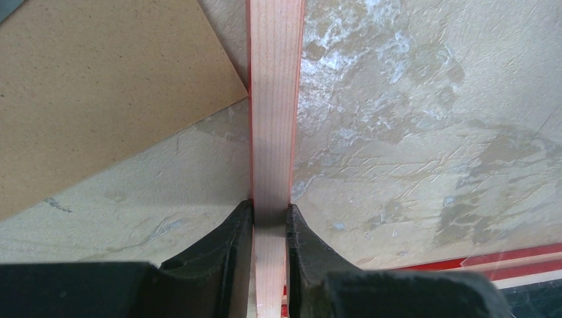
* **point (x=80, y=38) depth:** 9 centimetres
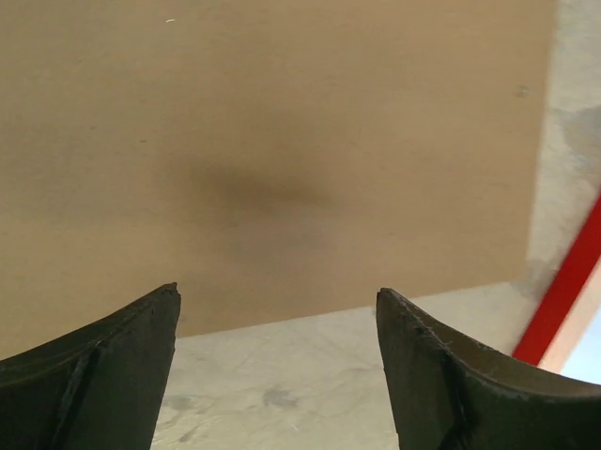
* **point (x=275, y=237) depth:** 19 centimetres
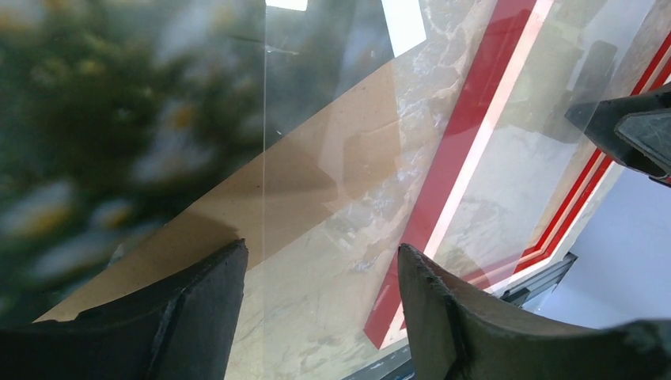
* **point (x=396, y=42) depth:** 15 centimetres
